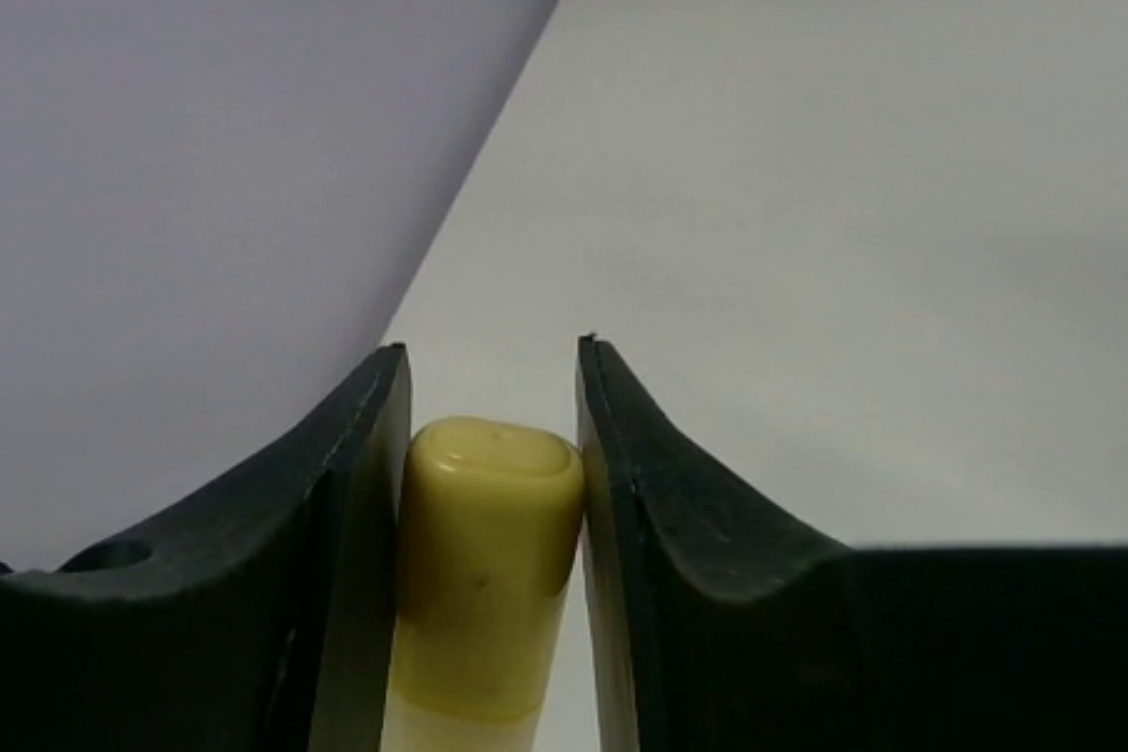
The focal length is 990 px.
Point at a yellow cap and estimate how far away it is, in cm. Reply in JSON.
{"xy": [489, 509], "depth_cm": 12.1}
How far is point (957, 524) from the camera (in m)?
0.334
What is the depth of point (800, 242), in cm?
44.7
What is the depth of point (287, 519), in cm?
8.2
